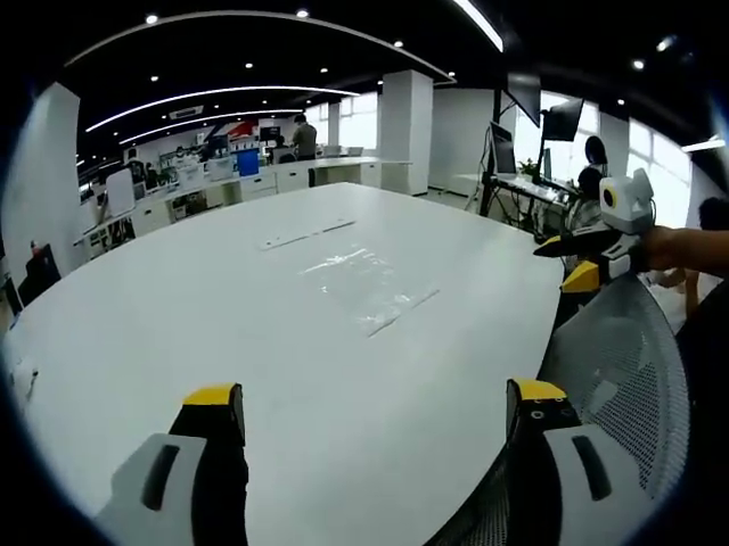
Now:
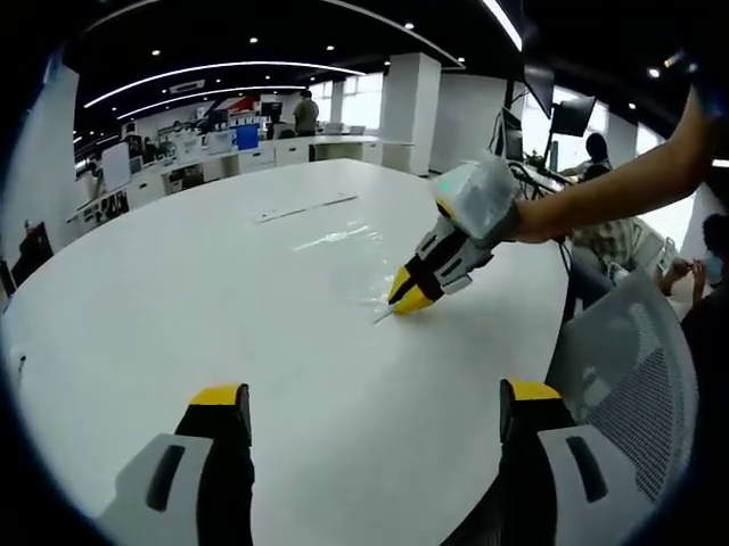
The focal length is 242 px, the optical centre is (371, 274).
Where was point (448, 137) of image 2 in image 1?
[444, 152]
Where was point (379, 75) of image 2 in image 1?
[373, 95]
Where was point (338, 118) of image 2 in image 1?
[336, 140]
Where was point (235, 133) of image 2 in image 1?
[235, 159]
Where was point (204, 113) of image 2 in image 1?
[204, 138]
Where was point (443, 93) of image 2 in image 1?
[437, 109]
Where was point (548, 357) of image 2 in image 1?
[542, 361]
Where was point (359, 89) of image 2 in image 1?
[354, 110]
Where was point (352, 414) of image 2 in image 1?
[356, 420]
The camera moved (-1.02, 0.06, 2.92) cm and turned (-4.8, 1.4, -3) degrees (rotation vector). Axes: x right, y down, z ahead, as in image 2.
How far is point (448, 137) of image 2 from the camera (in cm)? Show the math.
In image 1: (444, 152)
Lens distortion: too large to triangulate
Depth by eye ≈ 415.2 cm
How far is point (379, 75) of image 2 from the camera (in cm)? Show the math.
In image 1: (373, 95)
Lens distortion: too large to triangulate
Depth by eye ≈ 406.7 cm
